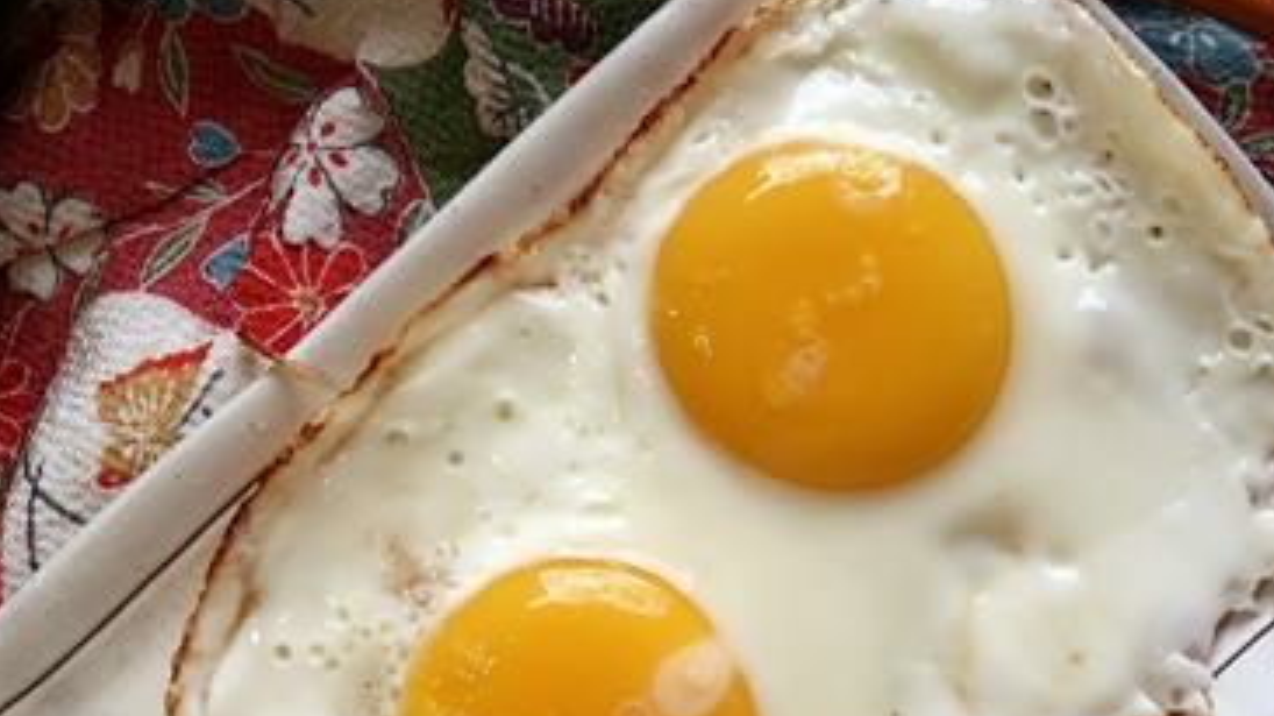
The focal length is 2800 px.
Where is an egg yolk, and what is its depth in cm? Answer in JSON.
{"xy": [832, 316], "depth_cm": 30.8}
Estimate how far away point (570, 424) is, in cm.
31.6
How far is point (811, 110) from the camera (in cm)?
31.7
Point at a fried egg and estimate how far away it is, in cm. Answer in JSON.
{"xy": [727, 595], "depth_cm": 31.2}
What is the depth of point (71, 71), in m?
0.33
